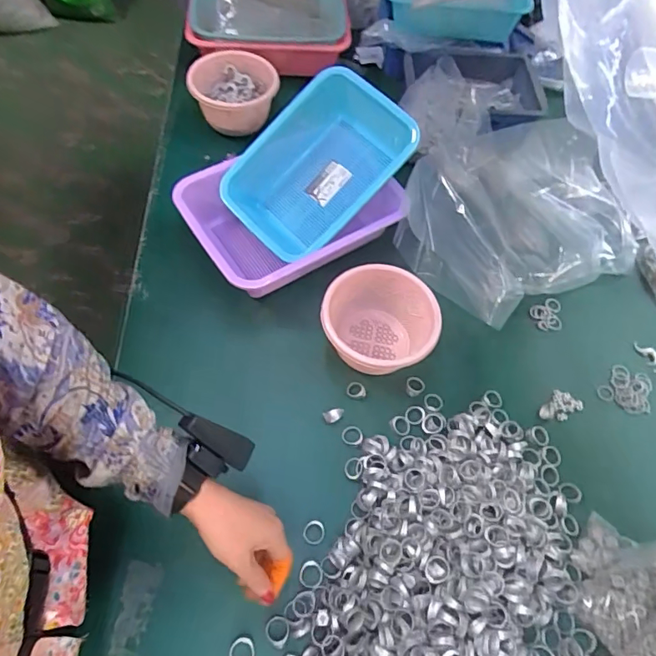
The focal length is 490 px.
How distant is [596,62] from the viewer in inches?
10.77

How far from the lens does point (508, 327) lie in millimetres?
733

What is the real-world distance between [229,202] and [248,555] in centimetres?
50.2

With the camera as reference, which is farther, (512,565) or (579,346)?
(579,346)

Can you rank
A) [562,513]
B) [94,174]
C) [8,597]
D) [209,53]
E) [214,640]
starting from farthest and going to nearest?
[94,174] → [209,53] → [562,513] → [214,640] → [8,597]

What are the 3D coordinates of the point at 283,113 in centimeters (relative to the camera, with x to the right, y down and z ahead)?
(-7.0, -33.3, 76.6)

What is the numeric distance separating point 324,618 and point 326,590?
0.029 meters

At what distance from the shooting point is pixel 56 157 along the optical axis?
1903 mm

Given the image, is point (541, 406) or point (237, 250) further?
point (237, 250)

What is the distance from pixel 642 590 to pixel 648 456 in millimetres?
203

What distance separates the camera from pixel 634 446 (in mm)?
668

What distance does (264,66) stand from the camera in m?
0.858

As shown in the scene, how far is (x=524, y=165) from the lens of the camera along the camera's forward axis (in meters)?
0.791

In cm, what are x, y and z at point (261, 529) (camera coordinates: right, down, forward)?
(-6.3, 19.2, 47.0)

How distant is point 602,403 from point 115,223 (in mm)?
1552

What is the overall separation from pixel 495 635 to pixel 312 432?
297 mm

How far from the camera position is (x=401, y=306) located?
70.2cm

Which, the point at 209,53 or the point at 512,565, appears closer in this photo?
the point at 512,565

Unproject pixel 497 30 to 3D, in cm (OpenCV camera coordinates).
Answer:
(31.2, -54.9, 90.7)

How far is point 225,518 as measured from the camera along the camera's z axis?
453 mm

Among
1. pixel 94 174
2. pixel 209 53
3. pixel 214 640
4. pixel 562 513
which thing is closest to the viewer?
pixel 214 640

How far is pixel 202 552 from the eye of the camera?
554 mm

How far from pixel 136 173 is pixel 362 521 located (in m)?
1.736
